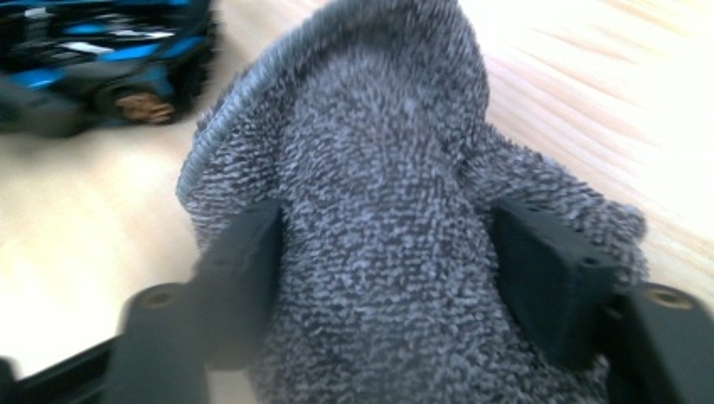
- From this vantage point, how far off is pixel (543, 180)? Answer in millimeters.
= 96
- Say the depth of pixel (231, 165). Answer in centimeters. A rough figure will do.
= 10
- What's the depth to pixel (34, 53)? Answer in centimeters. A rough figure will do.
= 14
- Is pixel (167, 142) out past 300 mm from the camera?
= no
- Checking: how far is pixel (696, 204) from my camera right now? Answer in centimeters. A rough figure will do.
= 12
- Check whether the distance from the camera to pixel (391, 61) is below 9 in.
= yes
